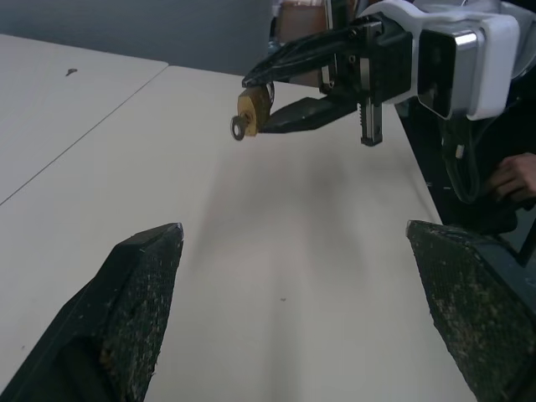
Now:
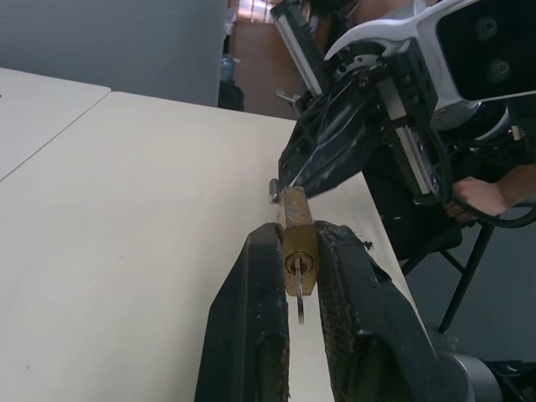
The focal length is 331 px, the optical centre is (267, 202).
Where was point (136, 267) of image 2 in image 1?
[200, 213]
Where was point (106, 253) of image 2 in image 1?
[173, 200]
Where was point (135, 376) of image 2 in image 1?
[202, 298]
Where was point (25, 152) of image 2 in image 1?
[100, 117]
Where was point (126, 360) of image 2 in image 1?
[193, 285]
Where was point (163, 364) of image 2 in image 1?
[225, 291]
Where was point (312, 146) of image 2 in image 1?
moved
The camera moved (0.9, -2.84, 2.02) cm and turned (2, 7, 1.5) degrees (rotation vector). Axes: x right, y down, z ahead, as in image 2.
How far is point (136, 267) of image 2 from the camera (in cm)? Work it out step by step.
In image 1: (200, 213)
Lens distortion: small
With the camera's turn undone = (200, 213) rotated by (-2, -7, -1.5) degrees = (157, 228)
Shift in y = 228 - 267 = -39 px
Pixels from centre = 228 - 202 = 26 px
Depth = (focal length * move down - pixels from centre * move ahead) / shift = (331 * (-2.84) - 26 * 2.02) / (-39) = (-940.04 - 52.52) / (-39) = -992.56 / (-39) = 25.5 cm
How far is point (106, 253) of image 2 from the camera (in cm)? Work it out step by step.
In image 1: (173, 200)
Lens distortion: small
With the camera's turn undone = (173, 200) rotated by (-2, -7, -1.5) degrees = (128, 215)
Shift in y = 215 - 253 = -38 px
Pixels from centre = 215 - 202 = 13 px
Depth = (focal length * move down - pixels from centre * move ahead) / shift = (331 * (-2.84) - 13 * 2.02) / (-38) = (-940.04 - 26.26) / (-38) = -966.3 / (-38) = 25.4 cm
